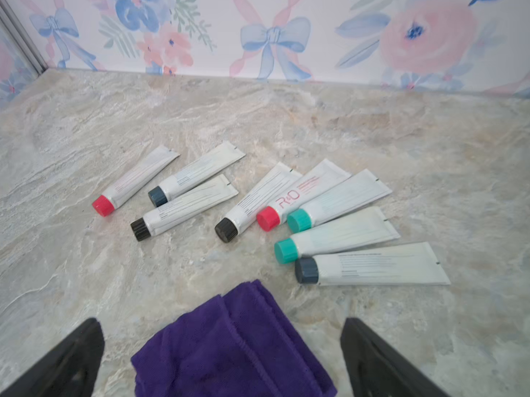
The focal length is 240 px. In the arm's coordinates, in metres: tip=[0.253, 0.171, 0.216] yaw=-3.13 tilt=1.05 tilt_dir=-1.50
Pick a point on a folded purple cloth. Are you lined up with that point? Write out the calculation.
Folded purple cloth: pixel (232, 350)
Where the gripper would land if lowered straight down: (250, 351)
Error right in the picture ≈ -0.019 m
Error up in the picture ≈ 0.001 m
Picture right, in the arm's axes = (cos(yaw), sin(yaw)) = (cos(-3.13), sin(-3.13)) = (-1.000, -0.012)
Picture up, in the arm's axes = (-sin(yaw), cos(yaw)) = (0.012, -1.000)
Move = error right · picture right + error up · picture up = -0.019 · (-1.000, -0.012) + 0.001 · (0.012, -1.000) = (0.019, -0.001) m
Target = tip + move = (0.253, 0.171) + (0.019, -0.001) = (0.272, 0.170) m
Distance to move = √(0.019² + (-0.001)²) = 0.019 m
Lined up (within 0.02 m)? 0.019 < 0.02, so yes
